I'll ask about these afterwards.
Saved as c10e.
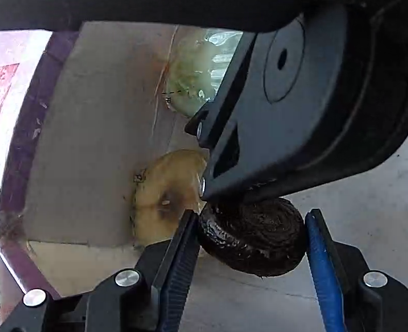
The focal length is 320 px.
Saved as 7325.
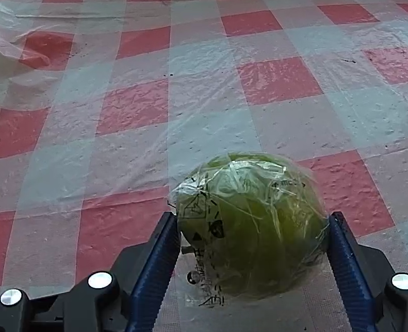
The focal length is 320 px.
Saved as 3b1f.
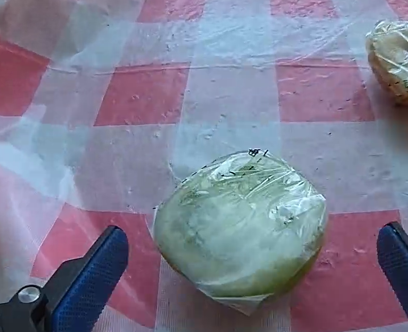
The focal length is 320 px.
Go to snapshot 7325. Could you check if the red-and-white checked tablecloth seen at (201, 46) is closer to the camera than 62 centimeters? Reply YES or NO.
YES
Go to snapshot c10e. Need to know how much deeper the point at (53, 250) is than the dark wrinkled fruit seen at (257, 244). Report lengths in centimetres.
The offset in depth of the point at (53, 250) relative to the dark wrinkled fruit seen at (257, 244) is 2.7 centimeters.
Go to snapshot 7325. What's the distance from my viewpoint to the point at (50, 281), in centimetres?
The point at (50, 281) has a depth from the camera of 15.6 centimeters.
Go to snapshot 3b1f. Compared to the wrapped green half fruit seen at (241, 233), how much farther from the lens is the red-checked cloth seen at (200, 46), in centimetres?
Along the optical axis, the red-checked cloth seen at (200, 46) lies beyond the wrapped green half fruit seen at (241, 233) by 11.3 centimeters.
